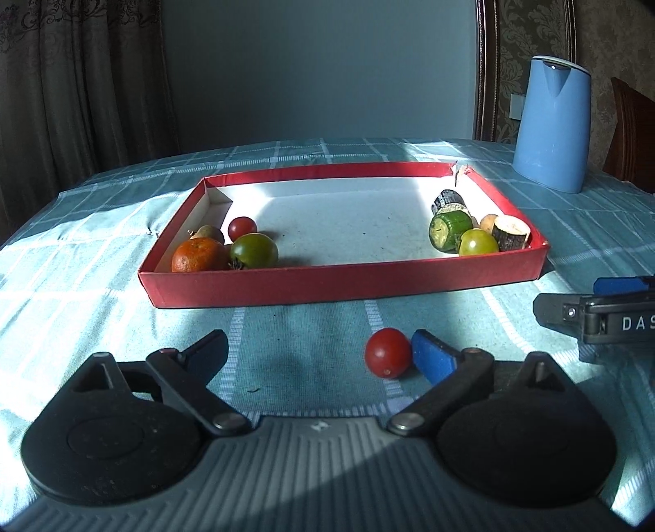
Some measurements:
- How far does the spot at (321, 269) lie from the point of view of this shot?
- 185 millimetres
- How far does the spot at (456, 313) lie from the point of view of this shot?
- 190 millimetres
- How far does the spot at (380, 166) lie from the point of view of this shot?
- 345 millimetres
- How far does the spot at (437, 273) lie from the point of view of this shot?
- 193 millimetres
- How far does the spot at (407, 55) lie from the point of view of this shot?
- 877 millimetres
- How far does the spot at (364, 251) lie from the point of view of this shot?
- 255 millimetres
